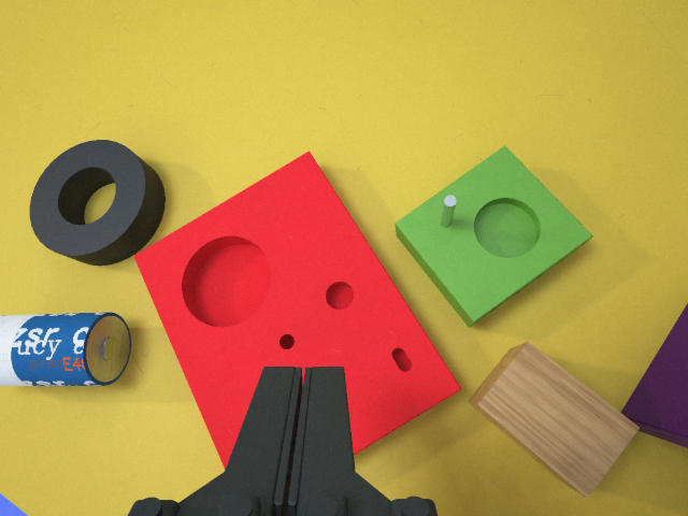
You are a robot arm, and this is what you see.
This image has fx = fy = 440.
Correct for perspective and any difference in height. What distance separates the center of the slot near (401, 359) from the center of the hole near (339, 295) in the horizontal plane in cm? about 4cm
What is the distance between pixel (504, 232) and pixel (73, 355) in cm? about 19cm
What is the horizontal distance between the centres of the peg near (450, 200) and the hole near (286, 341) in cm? about 9cm
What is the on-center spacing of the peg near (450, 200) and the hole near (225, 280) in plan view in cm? about 10cm
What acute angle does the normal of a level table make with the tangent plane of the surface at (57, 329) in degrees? about 64 deg
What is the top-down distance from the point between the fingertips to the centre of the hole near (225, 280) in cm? about 7cm
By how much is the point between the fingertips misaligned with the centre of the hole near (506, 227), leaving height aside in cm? about 10cm
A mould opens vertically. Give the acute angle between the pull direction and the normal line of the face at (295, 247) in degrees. about 0 deg
